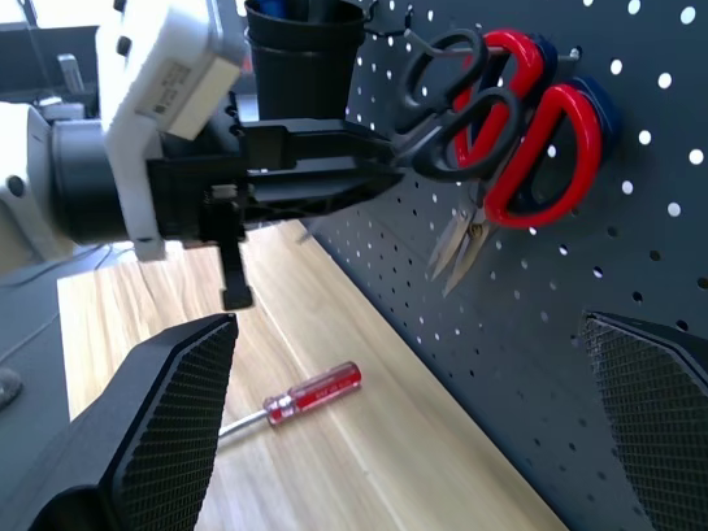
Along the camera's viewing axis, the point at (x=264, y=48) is 33 centimetres out.
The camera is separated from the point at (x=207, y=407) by 9 centimetres.
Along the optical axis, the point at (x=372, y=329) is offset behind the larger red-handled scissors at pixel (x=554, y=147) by 24 centimetres.
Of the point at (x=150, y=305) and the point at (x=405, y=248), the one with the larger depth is the point at (x=150, y=305).
